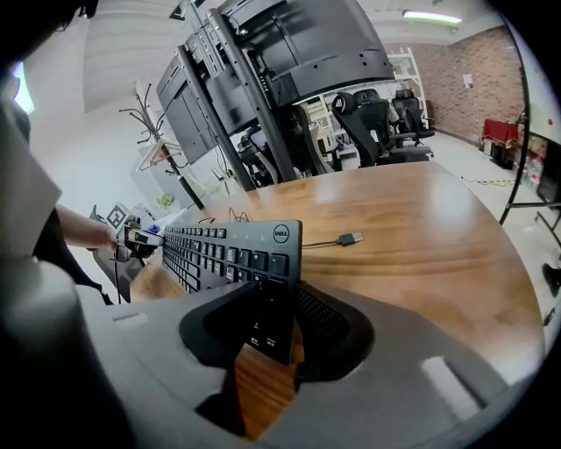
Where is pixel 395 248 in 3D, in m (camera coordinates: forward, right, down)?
(0.135, 0.143, 0.034)

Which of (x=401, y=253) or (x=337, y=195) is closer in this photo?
(x=401, y=253)

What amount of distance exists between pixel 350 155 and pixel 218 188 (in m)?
2.626

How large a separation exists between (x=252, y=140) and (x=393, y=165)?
3.310 feet

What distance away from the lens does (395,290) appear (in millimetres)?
102

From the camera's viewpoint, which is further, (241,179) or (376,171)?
(241,179)

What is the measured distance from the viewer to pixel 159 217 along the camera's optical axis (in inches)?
53.23

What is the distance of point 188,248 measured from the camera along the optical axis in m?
0.163

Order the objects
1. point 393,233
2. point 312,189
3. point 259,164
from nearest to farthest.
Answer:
point 393,233 < point 312,189 < point 259,164

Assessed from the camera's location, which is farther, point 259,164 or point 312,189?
point 259,164

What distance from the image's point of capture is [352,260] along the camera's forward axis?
15.2cm

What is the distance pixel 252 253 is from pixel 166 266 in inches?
9.97

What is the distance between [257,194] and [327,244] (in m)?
0.378

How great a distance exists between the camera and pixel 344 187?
0.959 ft

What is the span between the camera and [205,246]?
0.141m

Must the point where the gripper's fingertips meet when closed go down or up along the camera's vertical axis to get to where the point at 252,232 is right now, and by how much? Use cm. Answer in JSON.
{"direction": "up", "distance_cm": 4.3}

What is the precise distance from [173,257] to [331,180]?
1.352 ft

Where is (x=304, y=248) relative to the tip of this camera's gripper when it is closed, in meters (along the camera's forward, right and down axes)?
(0.094, 0.042, -0.011)

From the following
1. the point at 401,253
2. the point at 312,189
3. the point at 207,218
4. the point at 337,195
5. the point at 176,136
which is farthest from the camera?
the point at 176,136

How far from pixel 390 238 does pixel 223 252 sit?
208mm

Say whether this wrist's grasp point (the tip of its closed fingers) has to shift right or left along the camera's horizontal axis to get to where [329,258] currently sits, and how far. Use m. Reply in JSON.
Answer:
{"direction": "right", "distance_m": 0.070}

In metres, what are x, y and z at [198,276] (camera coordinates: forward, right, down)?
(0.143, -0.105, 0.069)

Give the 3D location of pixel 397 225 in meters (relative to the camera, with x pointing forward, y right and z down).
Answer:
(0.157, 0.168, 0.006)

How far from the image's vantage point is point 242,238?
11.9 centimetres

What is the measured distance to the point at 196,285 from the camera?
0.461 ft

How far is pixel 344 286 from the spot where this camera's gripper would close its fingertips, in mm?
83

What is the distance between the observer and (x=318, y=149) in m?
0.897
